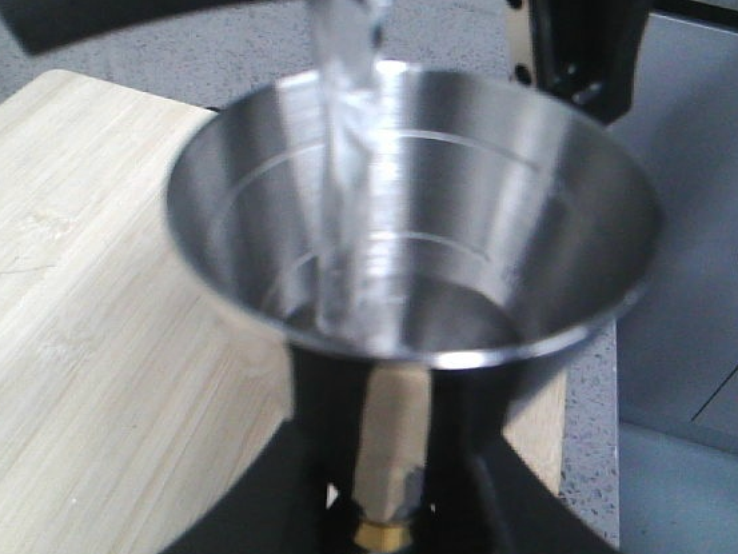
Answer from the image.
Weighing the spot at column 691, row 48 against the spot at column 50, row 16 for camera distance, the nearer is the spot at column 50, row 16.
The range from the camera to the spot at column 24, row 347 is 22.9 cm.
Between the jigger at column 410, row 214 and the spot at column 649, row 242, the greater distance from the camera belongs to the jigger at column 410, row 214.
Looking at the spot at column 15, row 148 and the spot at column 513, row 250, the one further back is the spot at column 15, row 148.
A string stretched from the jigger at column 410, row 214 to the spot at column 15, row 148 would measure 23.5 cm.
